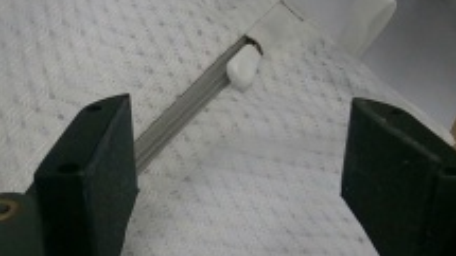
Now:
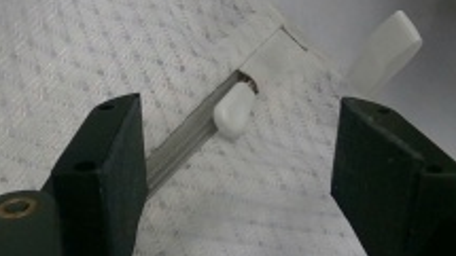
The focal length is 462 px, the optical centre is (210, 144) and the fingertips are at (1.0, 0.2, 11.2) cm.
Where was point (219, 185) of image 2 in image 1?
[233, 123]
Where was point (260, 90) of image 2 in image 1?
[265, 51]
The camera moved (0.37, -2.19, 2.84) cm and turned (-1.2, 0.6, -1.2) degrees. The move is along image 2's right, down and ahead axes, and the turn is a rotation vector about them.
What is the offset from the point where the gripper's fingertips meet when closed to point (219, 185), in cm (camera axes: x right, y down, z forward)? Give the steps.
Match in image 1: (233, 123)
Lens distortion: small
Corrected for the turn = (233, 123) rotated by (1.2, -0.6, 1.2) degrees = (229, 114)
Parallax in y = 114 - 185 = -71 px
Pixels from centre = 114 - 144 = -30 px
Depth = (focal length * move down - pixels from centre * move ahead) / parallax = (462 * (-2.19) - (-30) * 2.84) / (-71) = (-1011.78 - (-85.2)) / (-71) = -926.58 / (-71) = 13.1 cm
Right of the camera = (x - centre x) * depth / focal length = (219 - 210) * 13.1 / 462 = 0.3 cm
Down from the camera = (y - centre y) * depth / focal length = (185 - 144) * 13.1 / 462 = 1.2 cm
Offset = (right, down, depth) - fingertips = (0.3, 1.2, 13.1) - (1.0, 0.2, 11.2) = (-0.7, 1.0, 1.9) cm
If I closed now, would that point be between the fingertips? maybe
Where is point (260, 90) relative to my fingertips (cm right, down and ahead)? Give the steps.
Match in image 1: (265, 51)
Lens distortion: small
Corrected for the turn = (265, 51) rotated by (1.2, -0.6, 1.2) degrees = (262, 42)
Parallax in y = 42 - 90 = -48 px
Pixels from centre = 42 - 144 = -102 px
Depth = (focal length * move down - pixels from centre * move ahead) / parallax = (462 * (-2.19) - (-102) * 2.84) / (-48) = (-1011.78 - (-289.68)) / (-48) = -722.1 / (-48) = 15.0 cm
Right of the camera = (x - centre x) * depth / focal length = (260 - 210) * 15.0 / 462 = 1.6 cm
Down from the camera = (y - centre y) * depth / focal length = (90 - 144) * 15.0 / 462 = -1.8 cm
Offset = (right, down, depth) - fingertips = (1.6, -1.8, 15.0) - (1.0, 0.2, 11.2) = (0.6, -2.0, 3.8) cm
If I closed now, would that point be between the fingertips? no
